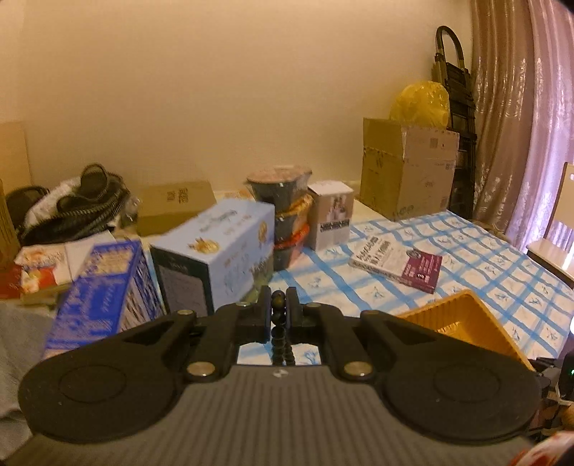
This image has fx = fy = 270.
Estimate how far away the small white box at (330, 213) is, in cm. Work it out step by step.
Real size ≈ 20.1 cm
Edges: (330, 246), (331, 180)
Size in pixels = sqrt((331 - 330)^2 + (246 - 180)^2) = 66 px
Depth = focal length * real size / size in pixels = 270 * 20.1 / 66 = 82.2 cm
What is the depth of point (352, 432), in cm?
3.9
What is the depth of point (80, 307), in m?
0.230
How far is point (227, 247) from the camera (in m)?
0.420
